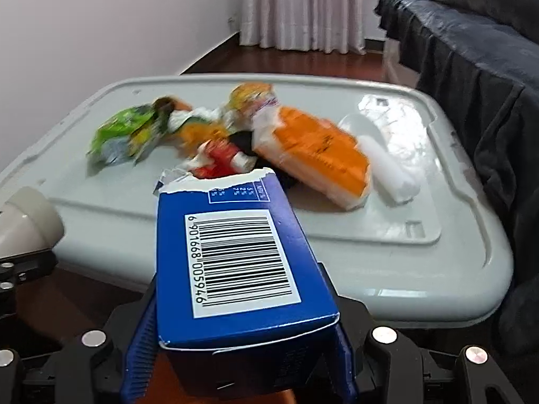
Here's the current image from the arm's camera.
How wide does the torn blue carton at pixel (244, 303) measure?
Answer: Approx. 4.8 cm.
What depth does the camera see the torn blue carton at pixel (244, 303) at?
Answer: Approx. 8.3 cm.
